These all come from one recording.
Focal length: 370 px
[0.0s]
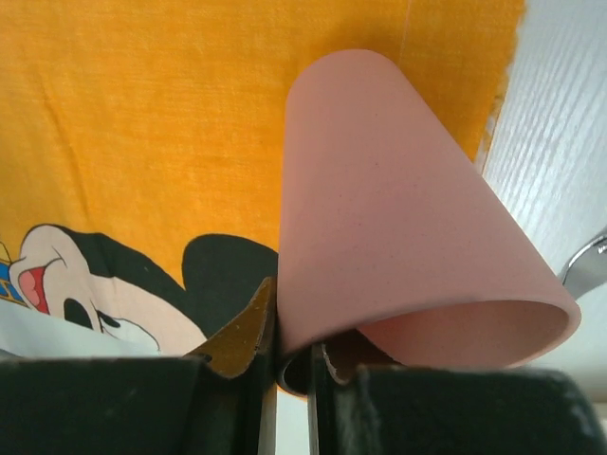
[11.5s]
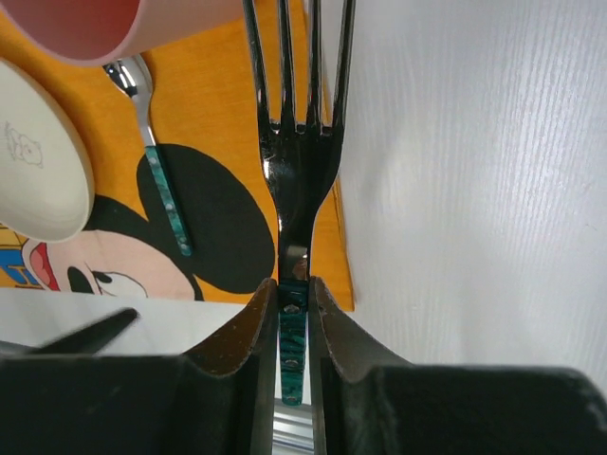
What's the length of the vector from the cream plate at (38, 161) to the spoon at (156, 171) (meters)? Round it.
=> About 0.15 m
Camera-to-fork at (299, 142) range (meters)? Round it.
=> About 0.11 m
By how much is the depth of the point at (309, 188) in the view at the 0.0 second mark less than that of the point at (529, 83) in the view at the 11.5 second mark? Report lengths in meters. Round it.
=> 0.10 m
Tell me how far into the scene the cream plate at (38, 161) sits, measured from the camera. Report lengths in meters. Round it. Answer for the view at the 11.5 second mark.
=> About 0.38 m
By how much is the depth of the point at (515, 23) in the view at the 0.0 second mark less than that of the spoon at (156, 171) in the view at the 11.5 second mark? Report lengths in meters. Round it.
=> 0.17 m
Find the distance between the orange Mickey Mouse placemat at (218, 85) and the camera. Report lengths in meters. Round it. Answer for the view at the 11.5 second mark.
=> About 0.28 m
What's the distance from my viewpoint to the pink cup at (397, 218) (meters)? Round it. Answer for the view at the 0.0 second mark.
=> About 0.09 m
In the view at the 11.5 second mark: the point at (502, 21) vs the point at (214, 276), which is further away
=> The point at (214, 276)
